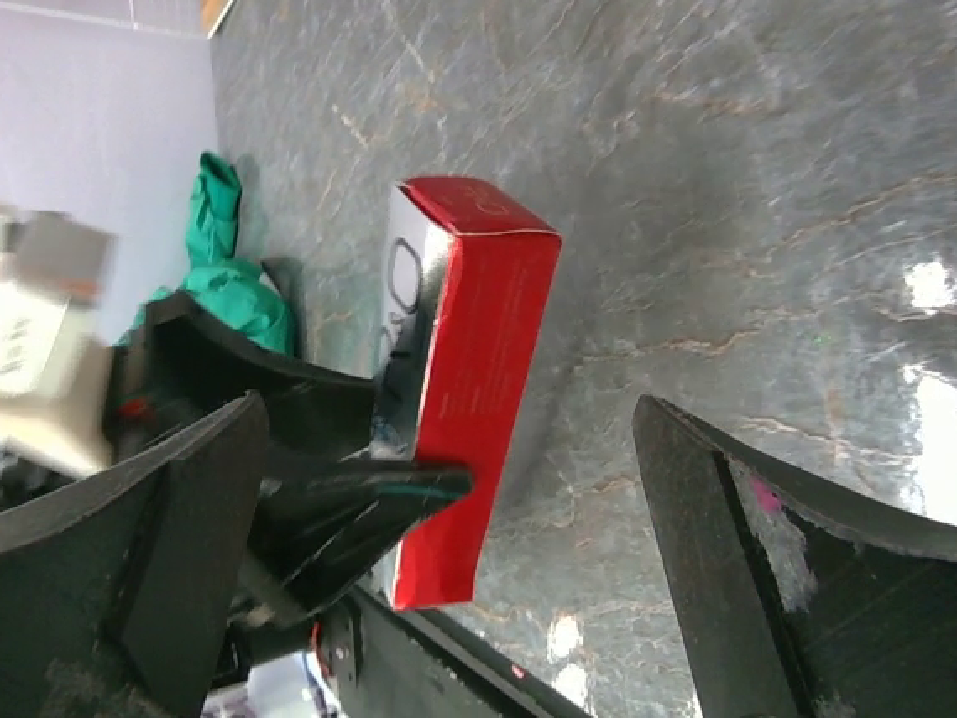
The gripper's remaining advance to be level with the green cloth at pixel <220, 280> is 30 cm.
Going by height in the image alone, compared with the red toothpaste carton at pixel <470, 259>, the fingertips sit lower.
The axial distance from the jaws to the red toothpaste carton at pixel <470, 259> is 7 cm.
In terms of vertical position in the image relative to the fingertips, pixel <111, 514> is further down.
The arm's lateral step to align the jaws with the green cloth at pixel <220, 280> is 19 cm left.
